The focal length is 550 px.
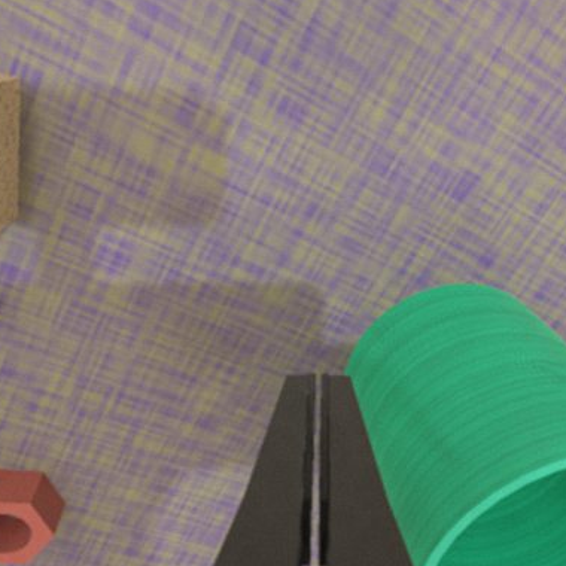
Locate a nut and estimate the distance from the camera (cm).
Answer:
(5, 530), 23.2 cm

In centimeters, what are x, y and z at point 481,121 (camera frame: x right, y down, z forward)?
(7.0, -5.6, 18.6)

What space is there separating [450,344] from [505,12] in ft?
0.359

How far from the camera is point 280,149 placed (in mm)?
184

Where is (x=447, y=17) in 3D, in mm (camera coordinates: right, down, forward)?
(53, -85, 171)

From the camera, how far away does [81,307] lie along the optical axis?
0.202 meters

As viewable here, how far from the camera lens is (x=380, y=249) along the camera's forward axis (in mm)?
203

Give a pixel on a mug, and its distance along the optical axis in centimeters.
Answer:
[560,536], 19.4 centimeters

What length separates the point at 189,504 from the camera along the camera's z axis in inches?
9.64

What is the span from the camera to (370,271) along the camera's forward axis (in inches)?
8.11

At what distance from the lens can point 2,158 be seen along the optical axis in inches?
6.45

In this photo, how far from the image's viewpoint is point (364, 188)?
192 mm

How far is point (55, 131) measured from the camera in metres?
0.176
